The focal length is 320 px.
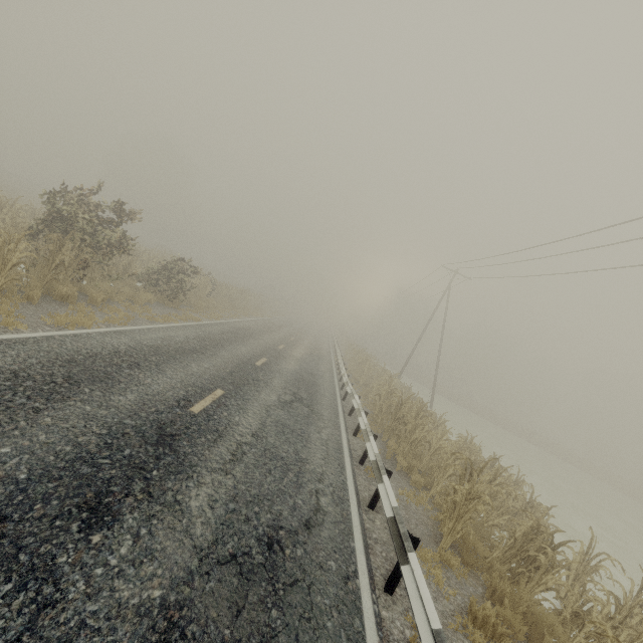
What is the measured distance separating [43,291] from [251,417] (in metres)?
7.50

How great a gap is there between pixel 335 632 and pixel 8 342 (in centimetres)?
694

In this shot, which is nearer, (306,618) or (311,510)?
(306,618)

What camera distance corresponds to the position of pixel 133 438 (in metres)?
4.75

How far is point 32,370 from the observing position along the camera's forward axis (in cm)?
526

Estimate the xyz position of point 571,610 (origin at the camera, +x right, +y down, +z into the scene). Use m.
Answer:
(4.55, 5.27, 5.86)

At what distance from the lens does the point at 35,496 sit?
321cm

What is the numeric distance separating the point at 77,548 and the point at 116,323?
8.21 metres

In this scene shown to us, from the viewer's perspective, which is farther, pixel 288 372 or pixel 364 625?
pixel 288 372

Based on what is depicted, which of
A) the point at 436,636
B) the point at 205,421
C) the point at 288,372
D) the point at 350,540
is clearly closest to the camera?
the point at 436,636

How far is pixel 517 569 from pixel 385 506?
3848 mm

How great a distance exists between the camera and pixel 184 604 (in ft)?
9.65

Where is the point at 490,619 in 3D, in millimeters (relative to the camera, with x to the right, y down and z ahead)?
(2530, 4452, 4805)

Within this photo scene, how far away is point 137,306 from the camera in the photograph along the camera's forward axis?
1262 centimetres

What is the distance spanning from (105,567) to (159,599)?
1.85 ft

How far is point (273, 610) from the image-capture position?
334cm

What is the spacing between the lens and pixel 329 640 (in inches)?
132

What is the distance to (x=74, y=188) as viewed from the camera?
11.4 meters

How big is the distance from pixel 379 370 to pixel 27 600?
843 inches

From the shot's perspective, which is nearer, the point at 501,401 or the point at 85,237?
the point at 85,237

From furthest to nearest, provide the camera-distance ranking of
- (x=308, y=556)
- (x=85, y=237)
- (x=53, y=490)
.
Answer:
(x=85, y=237) > (x=308, y=556) > (x=53, y=490)
